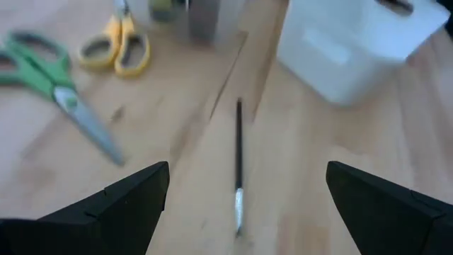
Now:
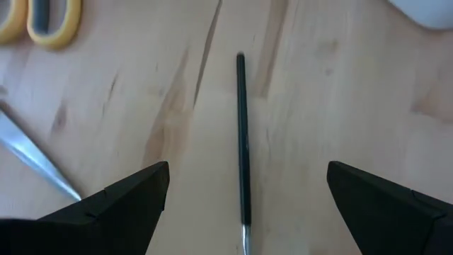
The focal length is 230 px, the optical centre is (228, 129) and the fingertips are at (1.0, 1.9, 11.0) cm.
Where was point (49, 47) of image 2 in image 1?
[124, 76]
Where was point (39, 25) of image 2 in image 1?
[123, 61]
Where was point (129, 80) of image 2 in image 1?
[170, 101]
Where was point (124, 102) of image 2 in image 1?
[165, 112]
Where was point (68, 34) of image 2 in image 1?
[141, 69]
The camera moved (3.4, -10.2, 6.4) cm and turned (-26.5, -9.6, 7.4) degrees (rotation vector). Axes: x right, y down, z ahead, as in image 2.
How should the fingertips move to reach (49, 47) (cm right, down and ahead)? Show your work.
Match in image 1: (124, 76)
Lens distortion: small
Corrected for the turn = (124, 76) rotated by (26.5, 9.6, -7.4) degrees = (136, -35)
Shift in x = 136 - 49 = 87 px
Pixels from centre = 136 - 228 = -92 px
Depth = (focal length * move right - pixels from centre * move ahead) / shift = (230 * 3.4 - (-92) * 6.4) / 87 = (782 - (-588.8)) / 87 = 1370.8 / 87 = 15.8 cm
Right of the camera ~ -12.5 cm
Down from the camera ~ -5.7 cm
Offset = (right, down, depth) - fingertips = (-12.5, -5.7, 15.8) - (1.0, 1.9, 11.0) = (-13.5, -7.6, 4.8) cm
Between the fingers? no
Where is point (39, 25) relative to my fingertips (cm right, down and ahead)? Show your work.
Match in image 1: (123, 61)
Lens distortion: small
Corrected for the turn = (123, 61) rotated by (26.5, 9.6, -7.4) degrees = (129, -56)
Shift in x = 129 - 39 = 90 px
Pixels from centre = 129 - 228 = -99 px
Depth = (focal length * move right - pixels from centre * move ahead) / shift = (230 * 3.4 - (-99) * 6.4) / 90 = (782 - (-633.6)) / 90 = 1415.6 / 90 = 15.7 cm
Right of the camera ~ -13.0 cm
Down from the camera ~ -7.3 cm
Offset = (right, down, depth) - fingertips = (-13.0, -7.3, 15.7) - (1.0, 1.9, 11.0) = (-14.0, -9.2, 4.7) cm
Between the fingers? no
